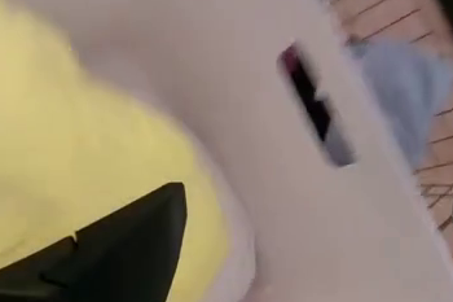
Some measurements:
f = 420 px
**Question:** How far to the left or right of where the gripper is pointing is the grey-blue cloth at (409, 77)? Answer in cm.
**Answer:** 11.2 centimeters right, more or less.

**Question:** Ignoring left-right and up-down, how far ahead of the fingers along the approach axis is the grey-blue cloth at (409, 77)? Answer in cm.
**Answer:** About 28.9 centimeters along the axis.

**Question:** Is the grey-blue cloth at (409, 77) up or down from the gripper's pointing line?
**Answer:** Move the gripper down.

